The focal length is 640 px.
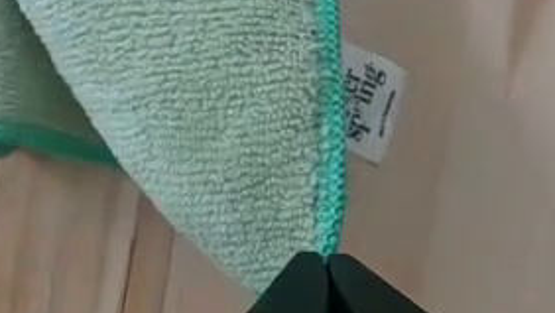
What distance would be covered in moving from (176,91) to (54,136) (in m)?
0.052

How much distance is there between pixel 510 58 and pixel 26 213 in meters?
0.158

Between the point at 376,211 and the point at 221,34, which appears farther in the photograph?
the point at 376,211

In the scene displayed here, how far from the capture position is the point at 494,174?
7.86 inches

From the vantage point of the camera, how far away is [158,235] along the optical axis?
0.633 ft

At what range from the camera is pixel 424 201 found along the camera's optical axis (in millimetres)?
198

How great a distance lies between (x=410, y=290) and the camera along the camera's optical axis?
0.195 m

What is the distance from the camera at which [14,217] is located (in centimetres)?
19.1

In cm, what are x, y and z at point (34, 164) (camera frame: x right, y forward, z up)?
(-7.4, 19.3, -0.2)

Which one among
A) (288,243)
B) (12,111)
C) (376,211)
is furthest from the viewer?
(376,211)

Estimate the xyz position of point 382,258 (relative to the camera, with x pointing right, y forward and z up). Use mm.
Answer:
(32, 196, -32)

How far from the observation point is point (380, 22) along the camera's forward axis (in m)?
0.202

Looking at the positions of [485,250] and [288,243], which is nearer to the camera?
[288,243]

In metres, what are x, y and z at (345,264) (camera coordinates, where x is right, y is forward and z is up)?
(0.010, 0.097, -0.016)

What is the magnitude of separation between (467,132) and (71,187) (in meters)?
0.123

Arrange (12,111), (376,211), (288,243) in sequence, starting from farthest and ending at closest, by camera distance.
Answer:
(376,211), (12,111), (288,243)

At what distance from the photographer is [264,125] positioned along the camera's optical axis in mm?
140

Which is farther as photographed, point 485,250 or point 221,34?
point 485,250

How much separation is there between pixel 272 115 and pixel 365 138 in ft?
0.213

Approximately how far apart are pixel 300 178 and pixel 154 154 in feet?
0.110

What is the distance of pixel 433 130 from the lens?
7.86 inches

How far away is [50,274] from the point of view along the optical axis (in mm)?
190

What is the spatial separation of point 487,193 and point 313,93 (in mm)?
85
